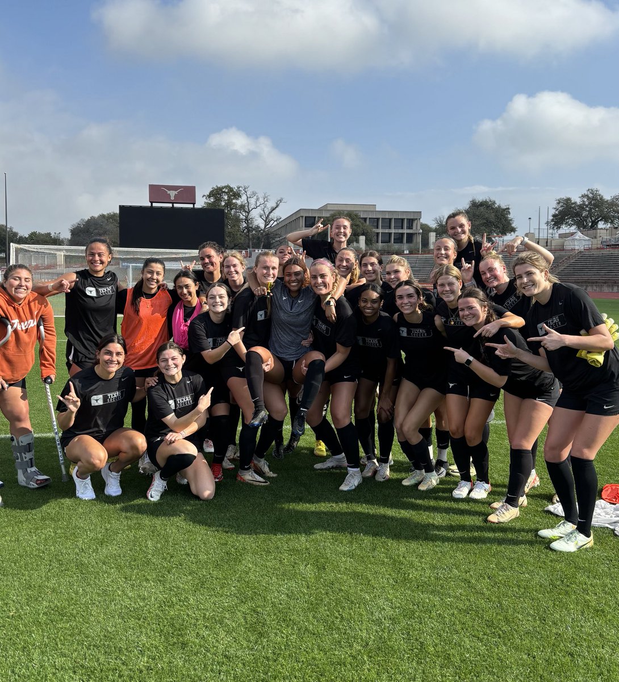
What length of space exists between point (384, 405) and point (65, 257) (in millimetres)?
17321

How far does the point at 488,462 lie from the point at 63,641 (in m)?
3.73

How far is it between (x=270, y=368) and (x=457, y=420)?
5.13ft

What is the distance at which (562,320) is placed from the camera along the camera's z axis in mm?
3502

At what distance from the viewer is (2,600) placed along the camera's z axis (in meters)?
2.87

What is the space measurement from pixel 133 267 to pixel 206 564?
1941 cm

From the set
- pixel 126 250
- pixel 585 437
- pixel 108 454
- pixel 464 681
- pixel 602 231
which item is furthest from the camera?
pixel 602 231

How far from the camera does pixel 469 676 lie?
236 centimetres

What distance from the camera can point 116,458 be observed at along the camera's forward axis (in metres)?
4.48

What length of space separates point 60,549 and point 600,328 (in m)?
3.66

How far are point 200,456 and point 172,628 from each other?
188 centimetres

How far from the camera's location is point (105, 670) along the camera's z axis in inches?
93.1

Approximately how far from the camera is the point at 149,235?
28.3m

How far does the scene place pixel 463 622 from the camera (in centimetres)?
272

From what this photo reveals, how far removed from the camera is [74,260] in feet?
63.2

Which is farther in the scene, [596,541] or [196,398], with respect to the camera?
[196,398]

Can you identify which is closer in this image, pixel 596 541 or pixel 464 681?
pixel 464 681

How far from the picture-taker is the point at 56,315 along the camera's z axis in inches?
803

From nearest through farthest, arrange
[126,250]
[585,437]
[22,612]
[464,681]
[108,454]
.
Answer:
[464,681]
[22,612]
[585,437]
[108,454]
[126,250]

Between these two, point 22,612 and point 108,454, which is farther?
point 108,454

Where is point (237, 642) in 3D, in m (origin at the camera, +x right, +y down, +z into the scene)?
(-0.34, 1.43, 2.56)

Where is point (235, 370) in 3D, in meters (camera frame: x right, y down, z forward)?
(-0.63, 0.26, 4.63)

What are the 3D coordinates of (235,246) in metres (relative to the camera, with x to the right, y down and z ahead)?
(-8.11, -10.29, 59.12)
